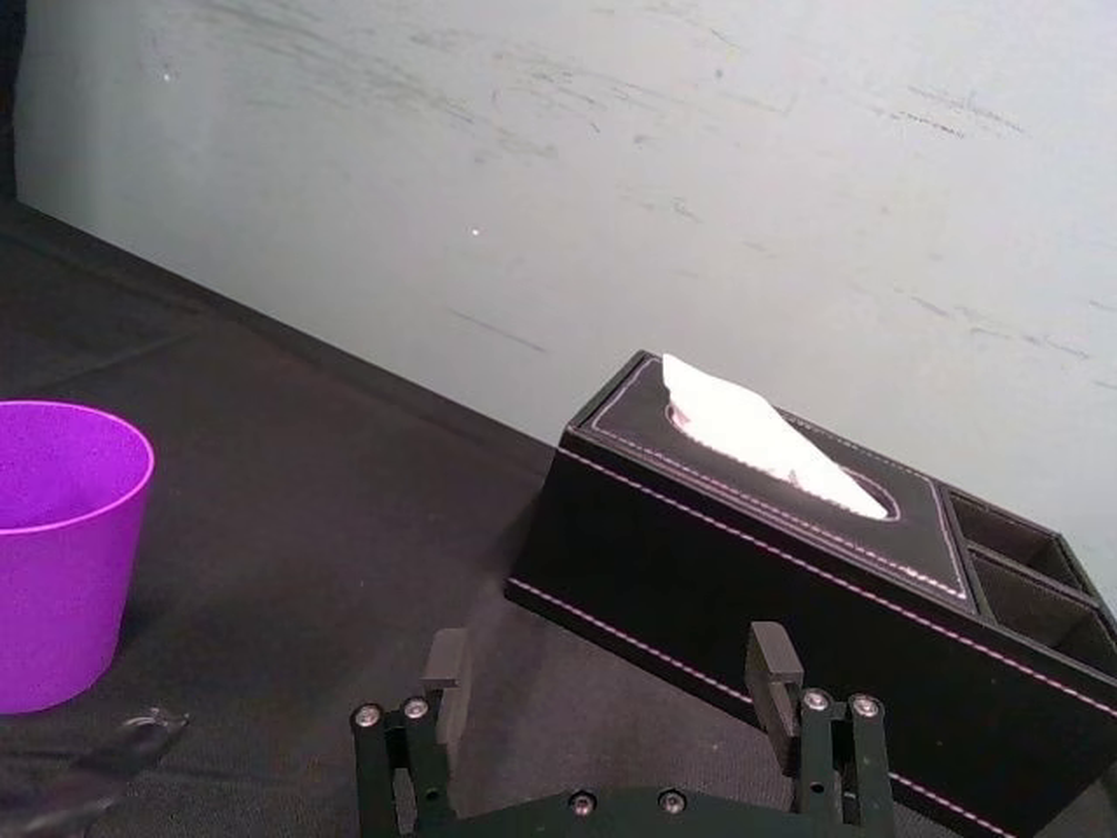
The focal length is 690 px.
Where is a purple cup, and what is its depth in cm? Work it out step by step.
Location: (75, 463)
Endpoints: (76, 405), (76, 693)
Size in the image = 693 - 405 = 288 px
Actual size ≈ 9.2 cm
Depth = focal length * actual size / size in the image = 690 * 9.2 / 288 = 22.0 cm
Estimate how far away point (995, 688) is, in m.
0.257
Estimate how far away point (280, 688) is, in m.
0.246
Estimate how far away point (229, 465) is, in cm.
34.1
